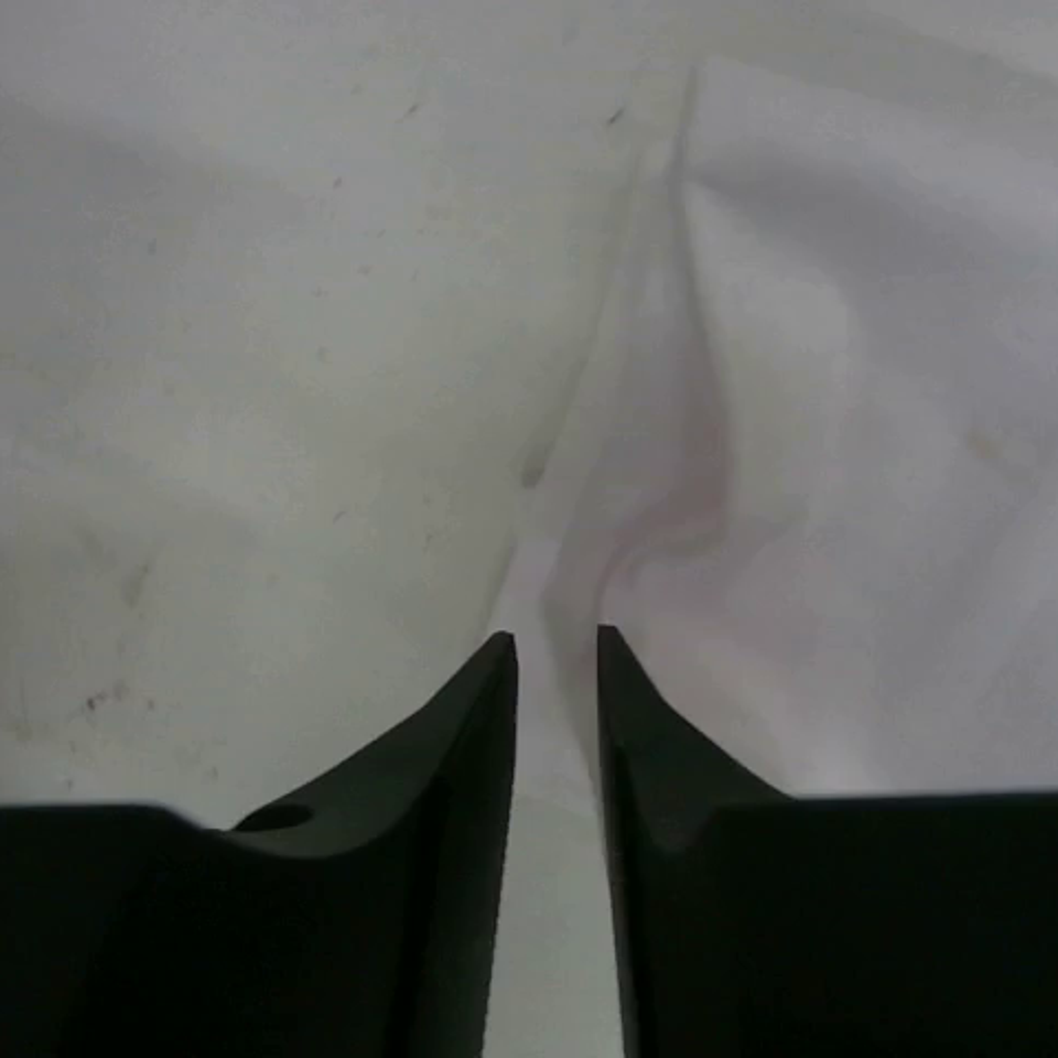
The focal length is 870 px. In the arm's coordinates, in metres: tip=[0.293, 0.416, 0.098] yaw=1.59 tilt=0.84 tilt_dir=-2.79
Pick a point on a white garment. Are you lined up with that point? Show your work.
White garment: at (931, 441)
Spot straight below the gripper: (664, 587)
Error right in the image ~ 0.062 m
Error up in the image ~ 0.034 m
Image right, in the arm's axes = (cos(yaw), sin(yaw)) = (cos(1.59), sin(1.59)) = (-0.019, 1.000)
Image up, in the arm's axes = (-sin(yaw), cos(yaw)) = (-1.000, -0.019)
Move = error right * image right + error up * image up = 0.062 * (-0.019, 1.000) + 0.034 * (-1.000, -0.019) = (-0.035, 0.061) m
Target = tip + move = (0.293, 0.416) + (-0.035, 0.061) = (0.258, 0.477) m
Distance to move = sqrt((-0.035)**2 + 0.061**2) = 0.070 m
Lined up (within 0.02 m)? 0.070 >= 0.02, so no
